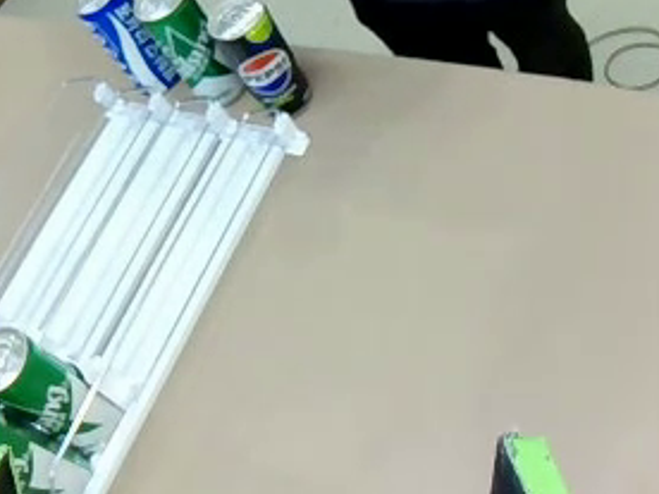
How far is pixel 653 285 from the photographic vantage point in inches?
22.91

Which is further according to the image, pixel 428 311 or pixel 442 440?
pixel 428 311

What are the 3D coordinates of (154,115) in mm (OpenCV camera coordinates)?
(-169, -126, 818)

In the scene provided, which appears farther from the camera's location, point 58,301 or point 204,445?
point 58,301

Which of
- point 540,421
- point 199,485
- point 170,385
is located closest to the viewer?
point 540,421

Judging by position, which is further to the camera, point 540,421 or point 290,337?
point 290,337

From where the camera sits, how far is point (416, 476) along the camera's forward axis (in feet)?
1.895

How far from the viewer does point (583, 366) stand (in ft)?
1.880

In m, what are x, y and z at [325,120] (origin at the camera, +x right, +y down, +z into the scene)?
(-0.003, -0.111, 0.754)

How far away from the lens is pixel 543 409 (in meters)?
0.569

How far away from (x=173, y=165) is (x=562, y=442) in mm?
432

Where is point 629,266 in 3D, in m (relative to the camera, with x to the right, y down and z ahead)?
(0.214, 0.016, 0.595)

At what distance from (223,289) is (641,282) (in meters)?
0.330

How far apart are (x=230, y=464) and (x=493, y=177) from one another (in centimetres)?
29.7

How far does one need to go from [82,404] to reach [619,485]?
0.383 metres

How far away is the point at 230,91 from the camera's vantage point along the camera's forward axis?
79.6cm

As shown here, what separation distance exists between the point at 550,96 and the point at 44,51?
598mm

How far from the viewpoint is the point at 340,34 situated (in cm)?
208.6

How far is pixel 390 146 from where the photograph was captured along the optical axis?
71.6cm

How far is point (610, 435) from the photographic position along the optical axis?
545mm

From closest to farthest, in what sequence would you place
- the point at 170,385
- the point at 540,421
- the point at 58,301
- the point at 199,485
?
1. the point at 540,421
2. the point at 199,485
3. the point at 170,385
4. the point at 58,301

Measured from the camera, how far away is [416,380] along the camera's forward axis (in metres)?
0.611

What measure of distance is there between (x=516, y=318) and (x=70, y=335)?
38.2 cm
